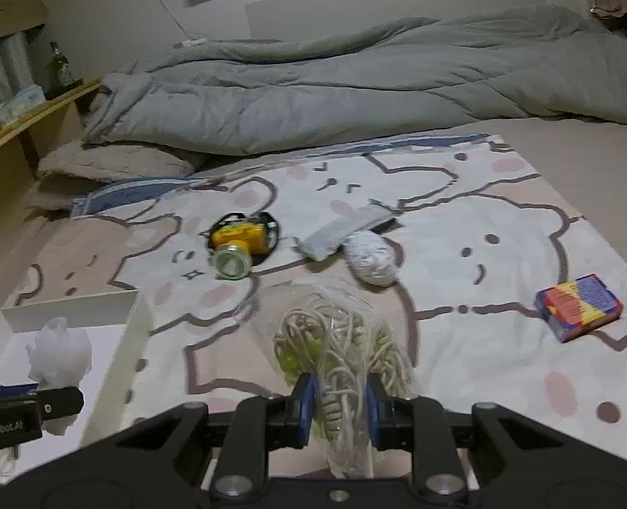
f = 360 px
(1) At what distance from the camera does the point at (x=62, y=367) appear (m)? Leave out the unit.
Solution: 0.180
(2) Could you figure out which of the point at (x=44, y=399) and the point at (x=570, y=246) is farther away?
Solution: point at (x=570, y=246)
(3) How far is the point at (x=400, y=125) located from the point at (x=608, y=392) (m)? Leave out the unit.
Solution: 0.696
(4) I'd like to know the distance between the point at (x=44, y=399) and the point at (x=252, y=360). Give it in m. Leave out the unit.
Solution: 0.210
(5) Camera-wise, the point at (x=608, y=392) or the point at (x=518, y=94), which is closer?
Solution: point at (x=608, y=392)
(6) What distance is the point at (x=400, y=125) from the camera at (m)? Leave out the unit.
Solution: 0.773
